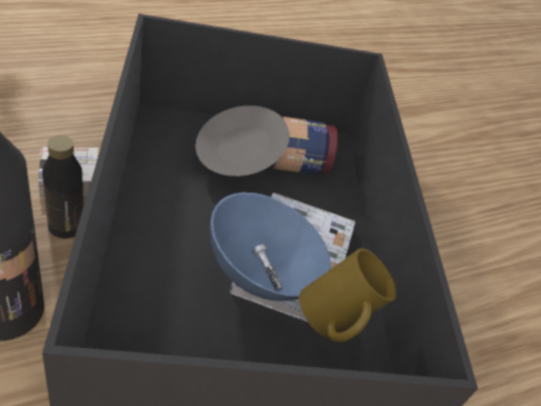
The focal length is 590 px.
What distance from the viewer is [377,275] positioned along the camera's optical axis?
699mm

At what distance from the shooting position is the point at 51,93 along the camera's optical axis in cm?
101.8

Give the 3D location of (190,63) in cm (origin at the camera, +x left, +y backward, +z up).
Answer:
(13.3, -98.5, 23.1)

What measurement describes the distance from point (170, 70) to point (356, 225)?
402 millimetres

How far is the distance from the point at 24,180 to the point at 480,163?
83.7cm

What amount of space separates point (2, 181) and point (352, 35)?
101.4 cm

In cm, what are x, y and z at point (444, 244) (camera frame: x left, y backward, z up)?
(-27.7, -94.4, -6.5)

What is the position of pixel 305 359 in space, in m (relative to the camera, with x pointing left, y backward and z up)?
(-0.044, -0.744, -0.196)

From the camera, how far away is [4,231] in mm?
569

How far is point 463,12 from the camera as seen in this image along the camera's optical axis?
1.586 meters

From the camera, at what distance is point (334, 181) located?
0.994 m

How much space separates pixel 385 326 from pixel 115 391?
38.7 centimetres

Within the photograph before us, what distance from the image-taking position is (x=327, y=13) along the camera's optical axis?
1429 mm

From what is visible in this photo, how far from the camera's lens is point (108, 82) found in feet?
3.511

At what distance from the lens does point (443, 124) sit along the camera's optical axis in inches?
46.62

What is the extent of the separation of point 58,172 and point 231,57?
0.377 metres

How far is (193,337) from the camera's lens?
734 mm
